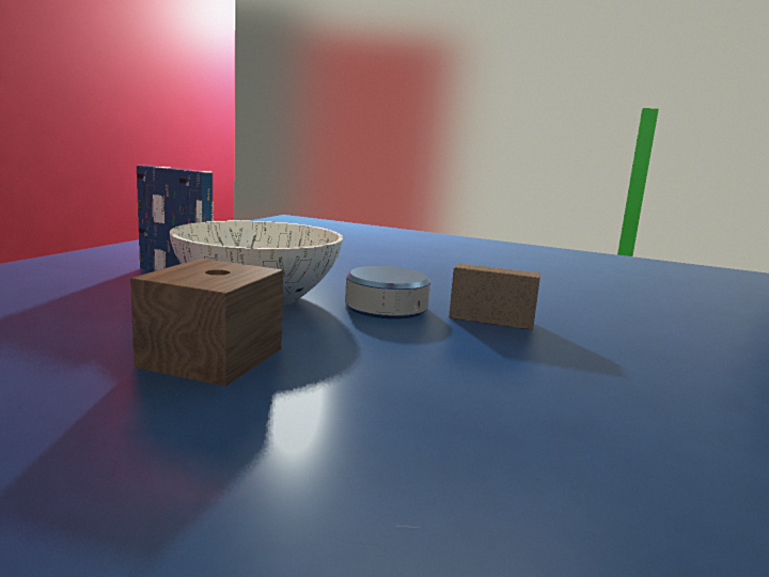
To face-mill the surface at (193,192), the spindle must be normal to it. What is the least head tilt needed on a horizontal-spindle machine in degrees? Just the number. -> 0
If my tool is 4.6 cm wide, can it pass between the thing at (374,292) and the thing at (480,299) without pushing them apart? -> No.
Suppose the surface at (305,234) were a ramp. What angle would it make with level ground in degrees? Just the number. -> 78
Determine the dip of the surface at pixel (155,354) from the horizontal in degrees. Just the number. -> 90
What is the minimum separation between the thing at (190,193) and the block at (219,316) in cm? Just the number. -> 18.3
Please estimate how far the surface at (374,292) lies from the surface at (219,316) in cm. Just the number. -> 19.9
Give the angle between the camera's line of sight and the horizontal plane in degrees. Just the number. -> 14
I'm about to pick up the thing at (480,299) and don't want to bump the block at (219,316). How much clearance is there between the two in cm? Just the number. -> 18.4
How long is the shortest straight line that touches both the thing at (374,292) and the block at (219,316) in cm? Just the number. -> 11.8
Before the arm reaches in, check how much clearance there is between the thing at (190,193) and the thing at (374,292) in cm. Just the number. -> 16.9
